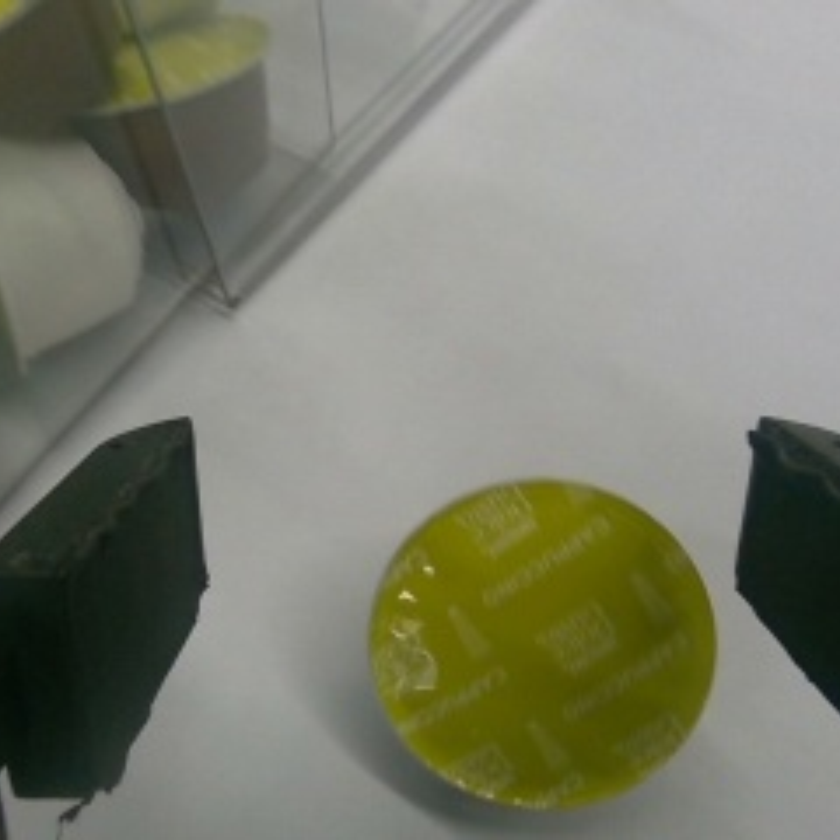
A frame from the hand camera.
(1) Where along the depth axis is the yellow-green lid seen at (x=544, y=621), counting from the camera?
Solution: about 12 cm
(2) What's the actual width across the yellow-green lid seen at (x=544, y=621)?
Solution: about 5 cm
